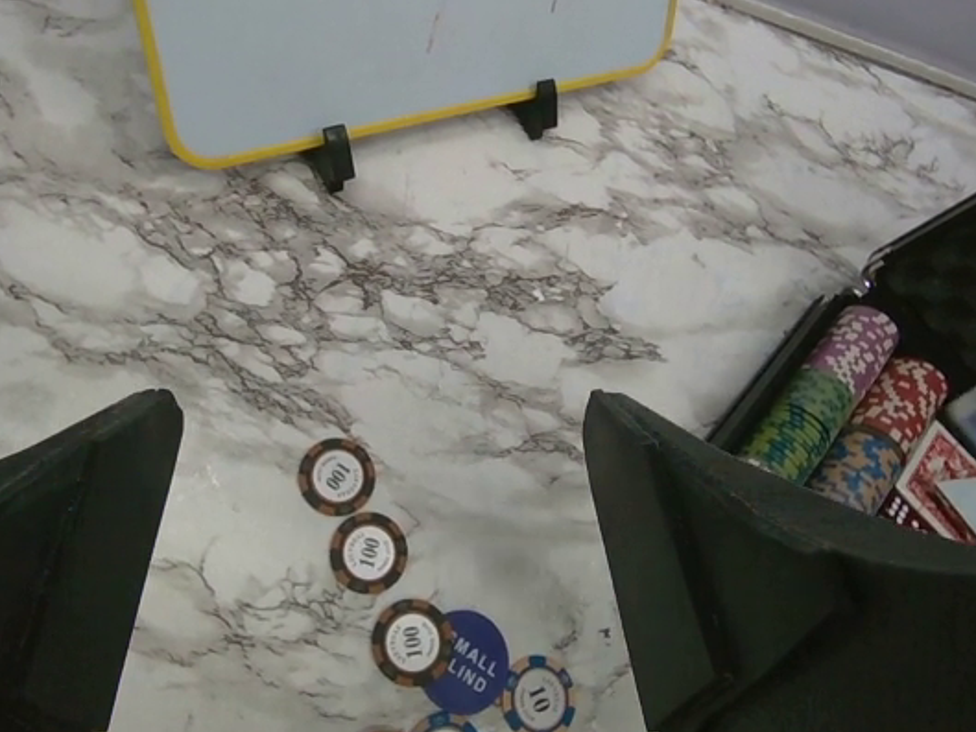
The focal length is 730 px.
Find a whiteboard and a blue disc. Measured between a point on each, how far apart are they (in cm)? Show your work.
Whiteboard: pixel (371, 0), depth ≈ 38.9 cm
Blue disc: pixel (473, 679), depth ≈ 35.7 cm
Offset across the image ≈ 35.5 cm
Depth offset = 38.9 - 35.7 = 3.2 cm
Total distance = √(offset across the image² + depth offset²) = √(35.5² + 3.2²) = 35.6 cm
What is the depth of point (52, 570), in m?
0.096
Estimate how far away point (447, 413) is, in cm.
40.4
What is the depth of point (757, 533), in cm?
7.7
